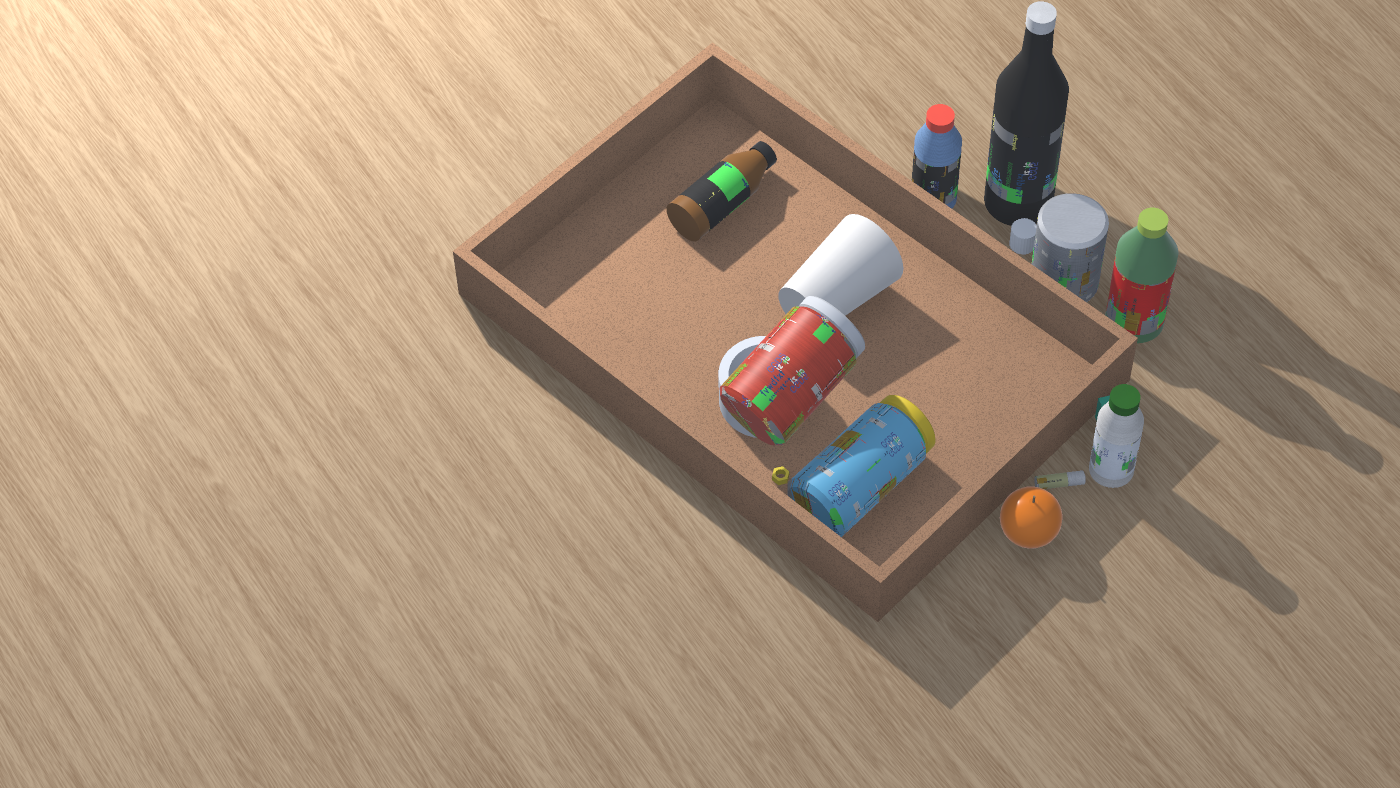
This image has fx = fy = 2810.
* **the cap near [1023, 236] to the bottle near [938, 155] straight line:** 0.13 m
* **the spot at [1012, 227] / the battery near [1060, 480] distance:** 0.32 m
* **the battery near [1060, 480] depth:** 2.86 m
* **distance from the spot at [339, 676] to the spot at [1167, 155]:** 1.09 m
